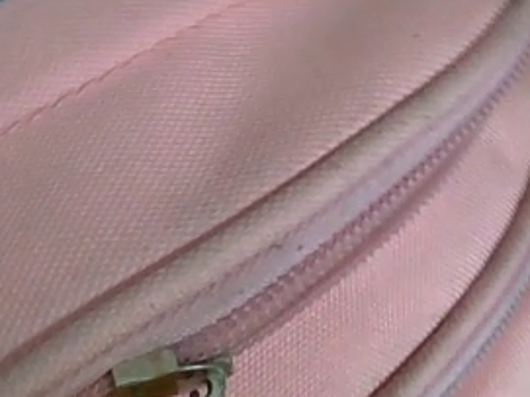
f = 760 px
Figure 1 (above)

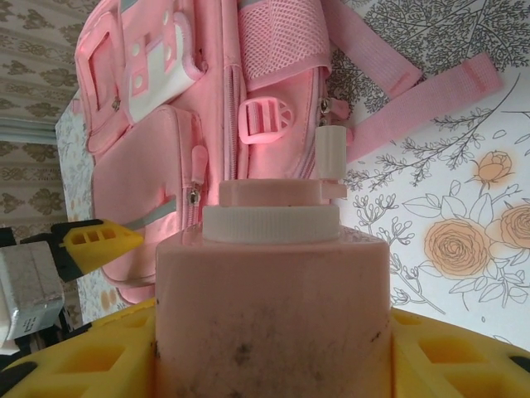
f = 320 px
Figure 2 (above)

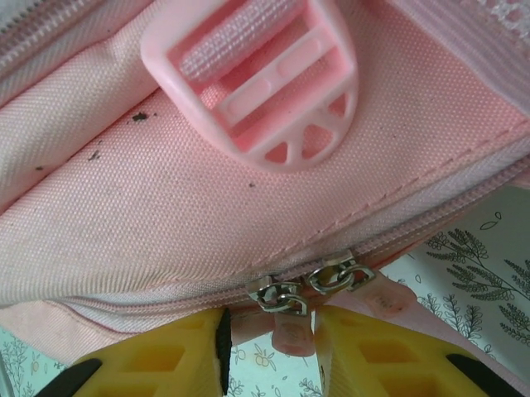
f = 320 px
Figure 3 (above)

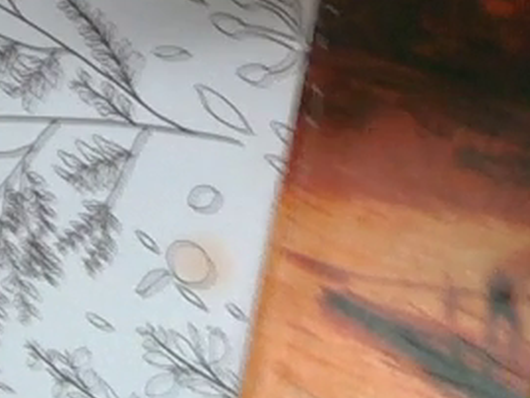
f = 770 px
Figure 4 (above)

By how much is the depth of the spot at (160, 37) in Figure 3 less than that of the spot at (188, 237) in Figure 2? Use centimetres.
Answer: 2.6 centimetres
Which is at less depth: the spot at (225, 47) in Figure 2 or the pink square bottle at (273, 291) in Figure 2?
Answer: the pink square bottle at (273, 291) in Figure 2
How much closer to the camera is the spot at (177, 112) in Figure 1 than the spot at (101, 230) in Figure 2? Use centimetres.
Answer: 18.0 centimetres
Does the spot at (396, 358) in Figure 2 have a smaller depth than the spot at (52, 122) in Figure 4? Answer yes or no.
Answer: yes
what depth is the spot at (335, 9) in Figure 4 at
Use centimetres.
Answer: approximately 9.5 centimetres
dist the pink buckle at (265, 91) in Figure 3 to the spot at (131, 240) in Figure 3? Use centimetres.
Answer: approximately 4.3 centimetres
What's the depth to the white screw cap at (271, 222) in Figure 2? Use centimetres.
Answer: approximately 7.2 centimetres
